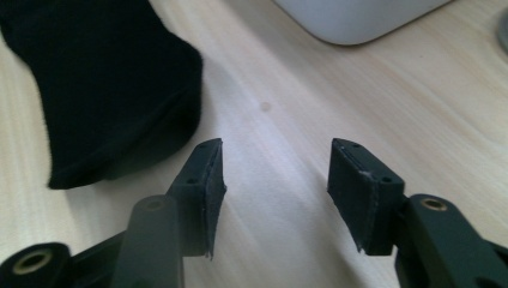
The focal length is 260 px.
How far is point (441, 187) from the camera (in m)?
0.11
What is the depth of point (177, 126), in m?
0.13
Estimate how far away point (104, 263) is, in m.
0.06
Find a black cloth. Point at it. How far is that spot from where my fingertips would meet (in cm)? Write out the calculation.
Where the fingertips would meet: at (274, 163), depth ≈ 11.2 cm
Black cloth: at (116, 71), depth ≈ 15.2 cm
Forward = object depth − fingertip depth = 15.2 − 11.2 = 4.0 cm
Right of the fingertips ≈ -8.9 cm
Down from the fingertips ≈ -5.1 cm
Total distance = √(forward² + right² + down²) = √(4.0² + (-8.9)² + (-5.1)²) = 11.0 cm
